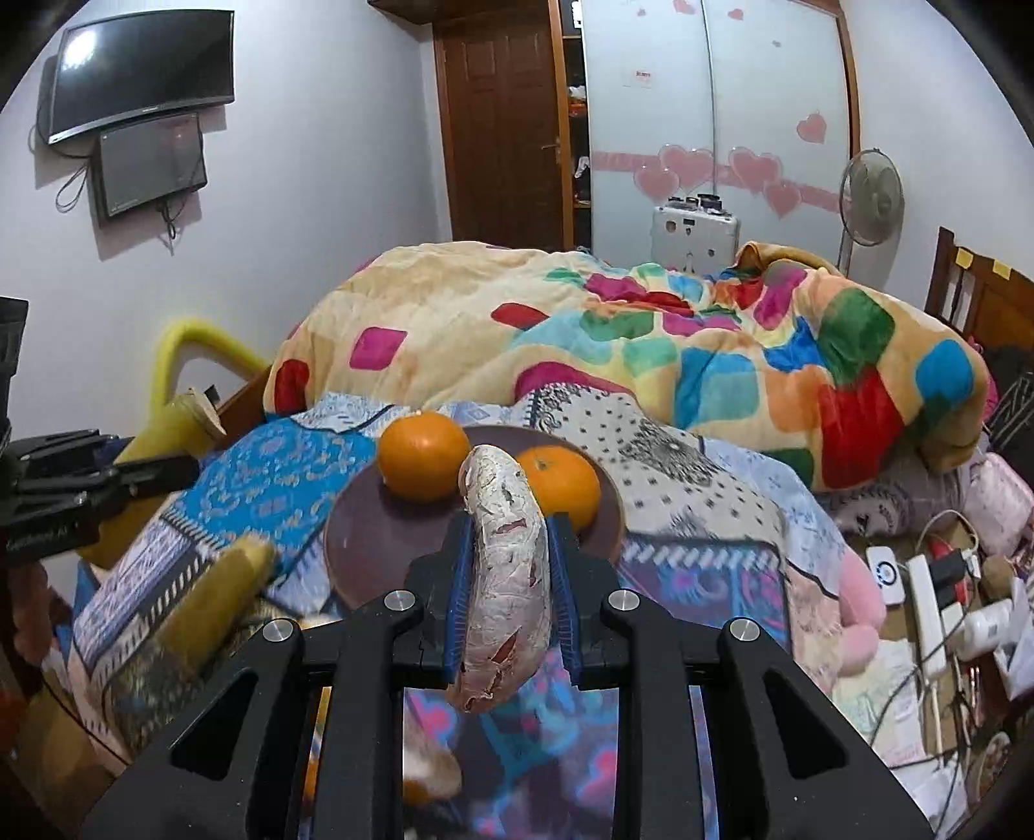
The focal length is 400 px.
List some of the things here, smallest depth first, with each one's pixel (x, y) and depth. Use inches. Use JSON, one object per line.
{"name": "orange fruit", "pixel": [560, 479], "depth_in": 8.9}
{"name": "brown round plate", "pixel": [372, 536], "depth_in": 10.0}
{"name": "orange fruit", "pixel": [420, 457], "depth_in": 10.1}
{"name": "colorful patchwork blanket", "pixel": [780, 355], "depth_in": 20.1}
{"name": "yellow curved tube", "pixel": [242, 359], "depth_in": 47.5}
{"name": "white suitcase", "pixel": [692, 236], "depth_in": 53.0}

